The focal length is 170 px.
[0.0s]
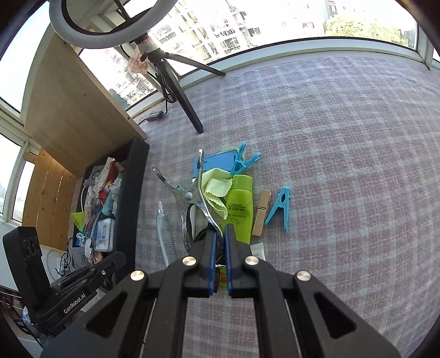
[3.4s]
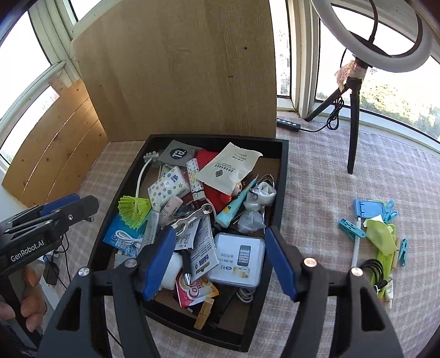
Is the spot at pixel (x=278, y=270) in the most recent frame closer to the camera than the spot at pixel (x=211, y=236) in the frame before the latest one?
Yep
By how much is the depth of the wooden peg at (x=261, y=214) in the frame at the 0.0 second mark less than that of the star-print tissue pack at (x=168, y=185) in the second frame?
3.3 inches
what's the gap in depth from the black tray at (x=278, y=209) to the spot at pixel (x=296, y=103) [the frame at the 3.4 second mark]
5.9 inches
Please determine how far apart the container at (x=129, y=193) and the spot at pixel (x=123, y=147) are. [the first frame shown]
5.2 inches
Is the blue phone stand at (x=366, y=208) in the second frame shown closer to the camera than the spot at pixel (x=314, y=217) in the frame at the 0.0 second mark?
Nope
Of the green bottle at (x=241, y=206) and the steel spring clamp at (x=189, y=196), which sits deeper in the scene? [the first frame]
The green bottle
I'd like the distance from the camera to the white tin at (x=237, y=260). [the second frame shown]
7.9 inches
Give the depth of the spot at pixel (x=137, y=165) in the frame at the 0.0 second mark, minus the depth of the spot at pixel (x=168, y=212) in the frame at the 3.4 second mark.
2.9 inches
